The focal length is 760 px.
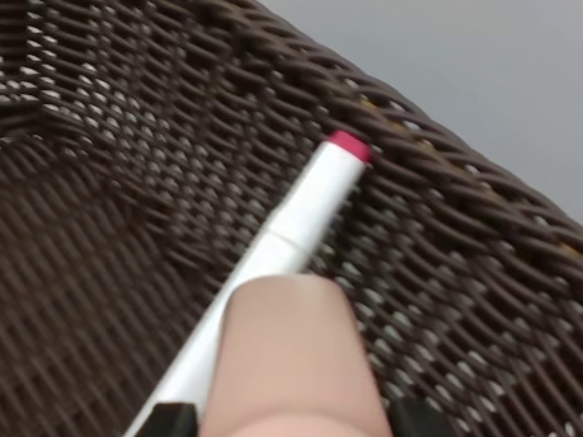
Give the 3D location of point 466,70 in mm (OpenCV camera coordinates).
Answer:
(70, -59, 312)

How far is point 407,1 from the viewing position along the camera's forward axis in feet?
1.04

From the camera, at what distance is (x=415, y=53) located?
0.33 m

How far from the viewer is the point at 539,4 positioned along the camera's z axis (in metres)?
0.28

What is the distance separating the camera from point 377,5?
12.91 inches

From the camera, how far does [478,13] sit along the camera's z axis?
29.8 cm

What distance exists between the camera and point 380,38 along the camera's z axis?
33.4 cm

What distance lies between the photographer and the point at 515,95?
30.1 centimetres

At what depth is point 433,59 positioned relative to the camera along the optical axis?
320mm

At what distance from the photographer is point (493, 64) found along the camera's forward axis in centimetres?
30.3
